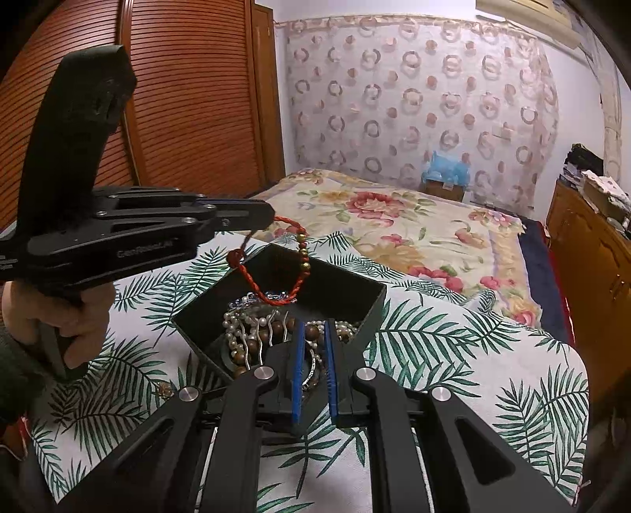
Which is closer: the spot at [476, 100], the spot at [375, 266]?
The spot at [375, 266] is nearer.
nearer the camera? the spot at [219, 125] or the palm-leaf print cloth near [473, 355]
The palm-leaf print cloth near [473, 355], I think.
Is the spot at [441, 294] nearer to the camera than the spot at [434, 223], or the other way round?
It's the spot at [441, 294].
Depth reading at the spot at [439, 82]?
1.233 m from the camera.
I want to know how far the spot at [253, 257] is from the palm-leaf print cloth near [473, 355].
~0.232 m
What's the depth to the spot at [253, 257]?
Maybe 0.230 m.
